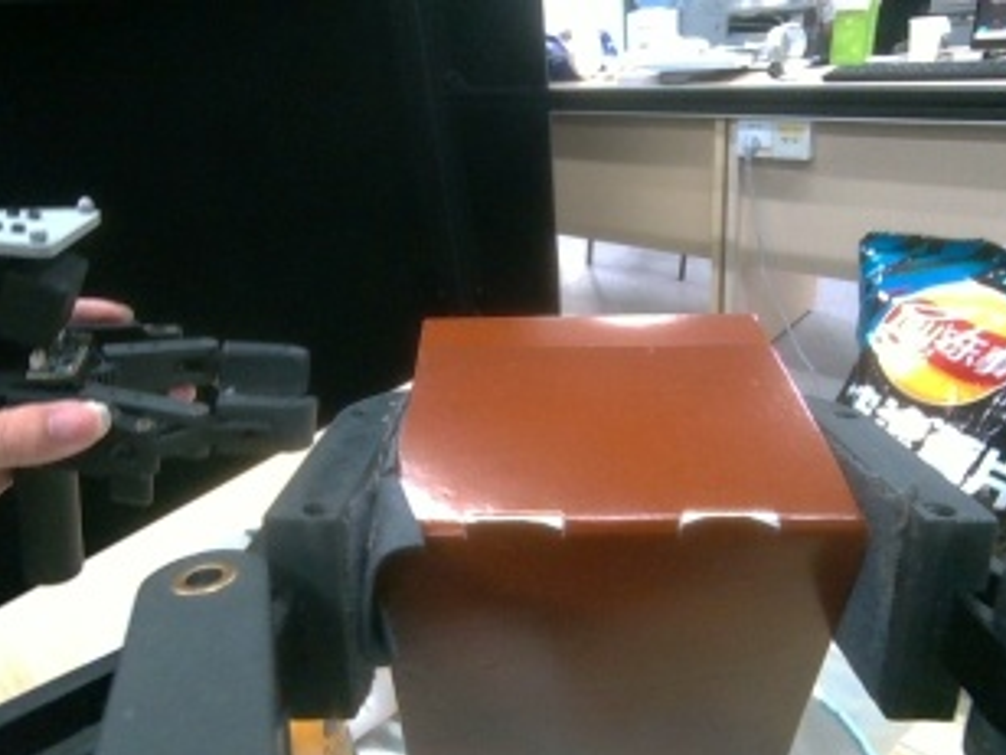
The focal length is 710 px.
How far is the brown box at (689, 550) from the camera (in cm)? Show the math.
Real span ≈ 4.7 cm
Opposite edges: (422, 550), (860, 550)
Apparent span = 860 - 422 = 438 px
Distance = focal length * real span / apparent span = 710 * 4.7 / 438 = 7.6 cm
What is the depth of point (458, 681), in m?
0.084
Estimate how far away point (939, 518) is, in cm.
6.9
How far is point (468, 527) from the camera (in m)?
0.073
